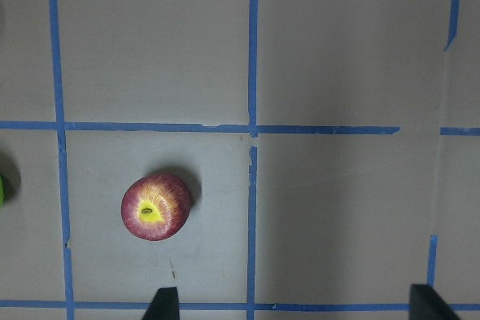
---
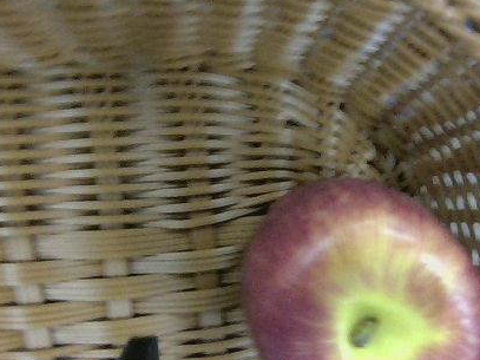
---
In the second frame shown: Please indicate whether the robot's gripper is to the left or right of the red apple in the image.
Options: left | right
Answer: left
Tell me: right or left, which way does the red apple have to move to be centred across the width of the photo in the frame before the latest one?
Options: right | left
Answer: right
